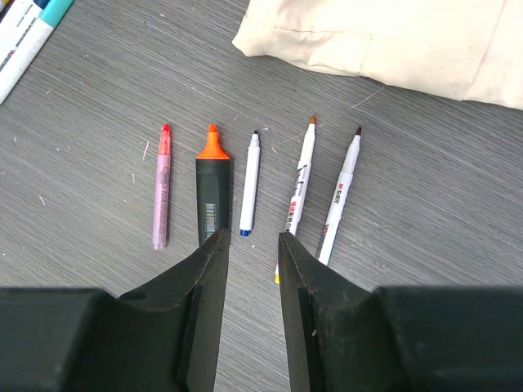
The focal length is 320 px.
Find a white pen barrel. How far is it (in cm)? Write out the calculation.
Position in the image: (253, 157)
Endpoints: (245, 231), (254, 147)
Size in the image = √((254 − 245)² + (231 − 147)²) = 84 px
Physical size ≈ 6.8 cm
Distance from the camera = focal length × physical size ÷ size in the image = 320 × 6.8 ÷ 84 = 25.9 cm
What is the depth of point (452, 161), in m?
0.237
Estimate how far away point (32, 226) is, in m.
0.300
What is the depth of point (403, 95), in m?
0.238
